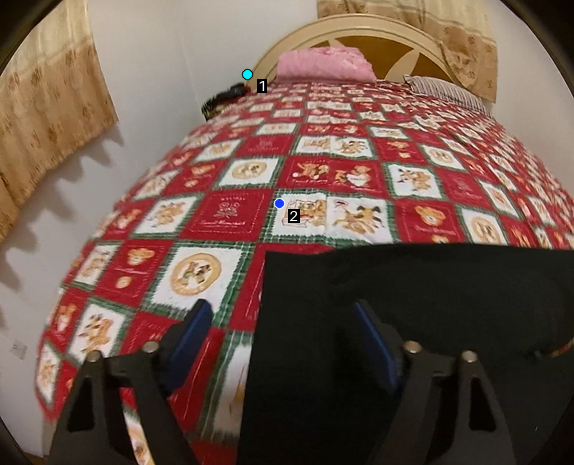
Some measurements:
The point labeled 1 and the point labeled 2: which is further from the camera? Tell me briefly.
The point labeled 1 is deeper.
